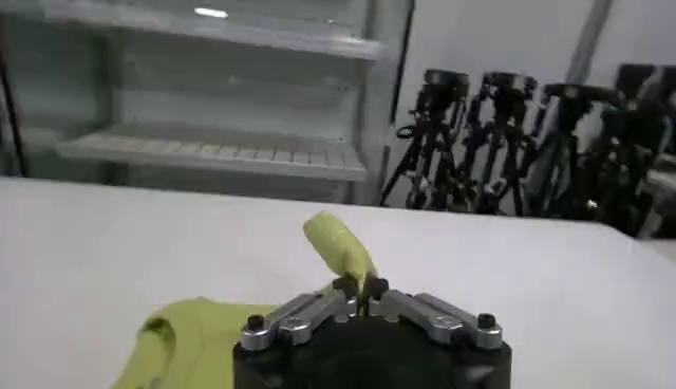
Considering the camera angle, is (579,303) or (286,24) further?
(286,24)

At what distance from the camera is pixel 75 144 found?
3.235 ft

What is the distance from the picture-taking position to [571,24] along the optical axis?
155.9 centimetres

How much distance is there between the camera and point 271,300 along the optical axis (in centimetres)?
37.2

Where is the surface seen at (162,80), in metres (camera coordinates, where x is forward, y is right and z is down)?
(1.257, -0.642, -0.428)

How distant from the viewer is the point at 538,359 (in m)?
0.34

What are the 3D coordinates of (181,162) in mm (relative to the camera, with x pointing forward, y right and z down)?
(1011, -459, -107)

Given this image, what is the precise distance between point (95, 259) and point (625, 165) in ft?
5.60

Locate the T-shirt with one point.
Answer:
[191,339]

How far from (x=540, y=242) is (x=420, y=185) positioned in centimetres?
63.0

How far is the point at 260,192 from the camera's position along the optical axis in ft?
4.62

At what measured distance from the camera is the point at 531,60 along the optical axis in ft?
5.20

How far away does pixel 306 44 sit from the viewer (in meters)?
0.97

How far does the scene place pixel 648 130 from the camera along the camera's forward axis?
1.28m

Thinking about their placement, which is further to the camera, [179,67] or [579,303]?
[179,67]

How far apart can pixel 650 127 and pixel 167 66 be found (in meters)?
1.77

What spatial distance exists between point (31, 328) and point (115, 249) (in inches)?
5.19

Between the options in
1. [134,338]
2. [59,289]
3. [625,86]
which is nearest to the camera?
[134,338]
